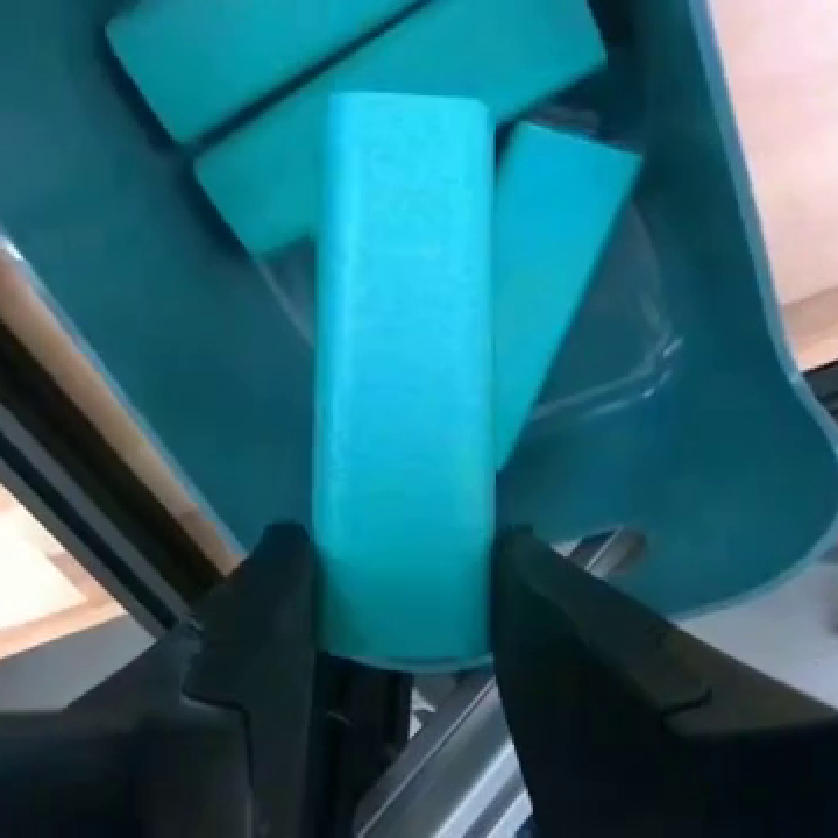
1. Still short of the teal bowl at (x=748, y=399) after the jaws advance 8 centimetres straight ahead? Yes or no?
no
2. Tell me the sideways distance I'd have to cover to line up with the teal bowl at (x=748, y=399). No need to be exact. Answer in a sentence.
Measured sideways from the fingers, the position of the teal bowl at (x=748, y=399) is 7 centimetres to the right.
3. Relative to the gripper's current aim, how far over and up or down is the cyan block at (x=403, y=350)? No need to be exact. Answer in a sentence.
To point right at the cyan block at (x=403, y=350), I need to shift 0 centimetres to the left and 3 centimetres up.
